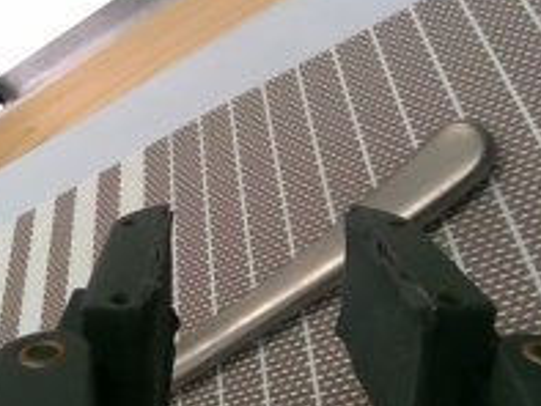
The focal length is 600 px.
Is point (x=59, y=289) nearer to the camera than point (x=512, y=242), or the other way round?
point (x=512, y=242)
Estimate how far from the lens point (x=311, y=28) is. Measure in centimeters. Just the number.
20.7
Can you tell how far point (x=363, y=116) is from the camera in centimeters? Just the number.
17.4
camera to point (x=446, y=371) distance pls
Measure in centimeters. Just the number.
7.3
